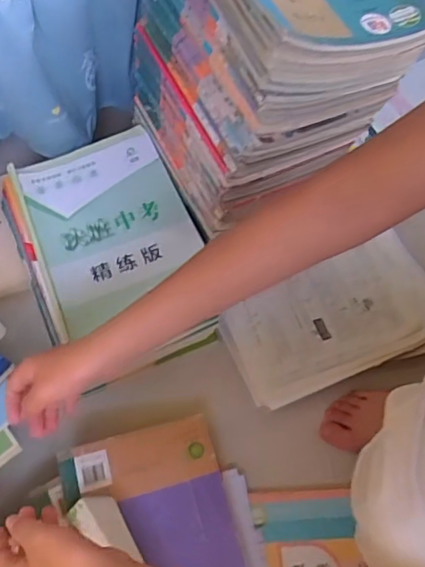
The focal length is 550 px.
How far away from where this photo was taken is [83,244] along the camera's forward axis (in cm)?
71.1

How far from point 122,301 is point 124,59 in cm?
36.2

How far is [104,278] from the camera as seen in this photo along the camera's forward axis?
69.2 centimetres

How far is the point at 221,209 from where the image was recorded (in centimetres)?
66.2

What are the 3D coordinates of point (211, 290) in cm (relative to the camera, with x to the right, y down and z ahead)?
(-0.1, 0.5, 43.8)

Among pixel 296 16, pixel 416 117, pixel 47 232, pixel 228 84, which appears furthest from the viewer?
pixel 47 232

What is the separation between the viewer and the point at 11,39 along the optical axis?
24.81 inches

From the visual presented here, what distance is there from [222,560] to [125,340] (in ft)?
1.147

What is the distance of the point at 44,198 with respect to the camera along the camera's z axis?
0.738 meters

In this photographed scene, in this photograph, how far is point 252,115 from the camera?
20.87 inches

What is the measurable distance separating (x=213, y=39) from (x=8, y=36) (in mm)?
256

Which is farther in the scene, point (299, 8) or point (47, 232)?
point (47, 232)

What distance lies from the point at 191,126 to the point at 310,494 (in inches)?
18.80

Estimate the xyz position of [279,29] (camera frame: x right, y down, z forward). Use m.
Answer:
(0.057, -0.216, 0.454)

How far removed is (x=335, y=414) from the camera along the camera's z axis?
752 millimetres

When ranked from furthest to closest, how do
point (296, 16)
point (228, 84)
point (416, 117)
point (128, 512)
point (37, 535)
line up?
point (128, 512) → point (228, 84) → point (296, 16) → point (37, 535) → point (416, 117)

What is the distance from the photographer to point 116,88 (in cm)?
81.9

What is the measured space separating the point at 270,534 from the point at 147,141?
536 mm

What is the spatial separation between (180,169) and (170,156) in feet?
0.111

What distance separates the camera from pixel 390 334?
0.780 metres

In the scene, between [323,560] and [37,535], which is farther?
[323,560]

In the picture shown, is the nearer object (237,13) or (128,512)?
(237,13)

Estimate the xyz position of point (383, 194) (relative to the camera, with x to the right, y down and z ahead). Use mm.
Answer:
(115, -60, 368)
